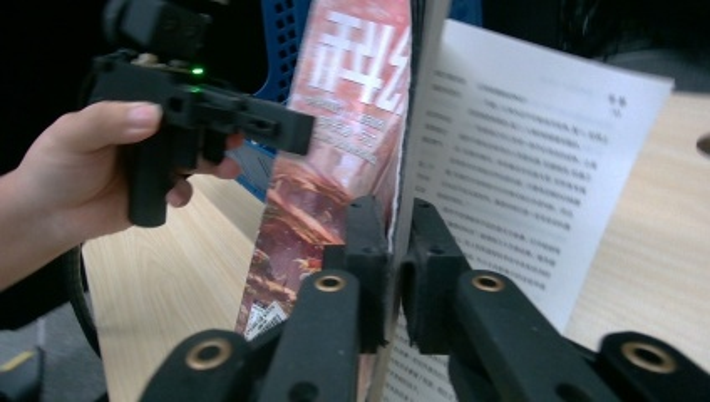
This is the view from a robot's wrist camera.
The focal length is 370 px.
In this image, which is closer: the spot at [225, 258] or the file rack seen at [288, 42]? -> the spot at [225, 258]
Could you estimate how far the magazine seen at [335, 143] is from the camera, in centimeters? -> around 20.6 cm
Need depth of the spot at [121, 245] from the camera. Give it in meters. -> around 0.471 m
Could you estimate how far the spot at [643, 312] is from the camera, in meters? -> around 0.232 m
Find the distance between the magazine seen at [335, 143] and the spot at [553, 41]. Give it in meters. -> around 1.715 m
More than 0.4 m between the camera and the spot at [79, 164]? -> nope
